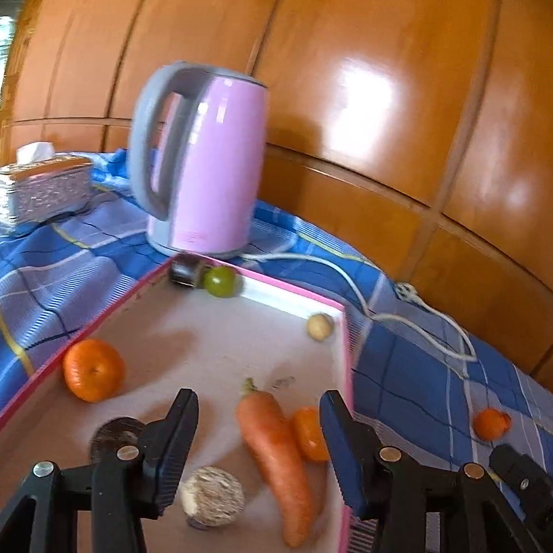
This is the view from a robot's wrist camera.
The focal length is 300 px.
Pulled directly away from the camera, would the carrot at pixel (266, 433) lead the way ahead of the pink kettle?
No.

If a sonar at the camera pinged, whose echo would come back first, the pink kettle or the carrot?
The carrot.

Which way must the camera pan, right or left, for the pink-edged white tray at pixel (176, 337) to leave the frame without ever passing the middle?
Right.

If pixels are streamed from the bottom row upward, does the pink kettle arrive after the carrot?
Yes.

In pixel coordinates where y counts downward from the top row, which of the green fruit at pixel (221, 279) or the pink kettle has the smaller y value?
The pink kettle.

